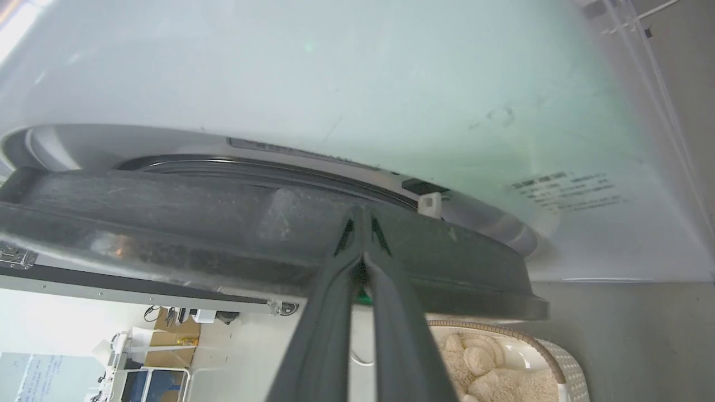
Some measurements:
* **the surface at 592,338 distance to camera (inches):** 16.9
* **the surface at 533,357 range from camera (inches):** 18.2
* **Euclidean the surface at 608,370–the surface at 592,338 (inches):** 1.9
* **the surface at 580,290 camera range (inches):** 18.1
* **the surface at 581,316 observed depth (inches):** 17.7
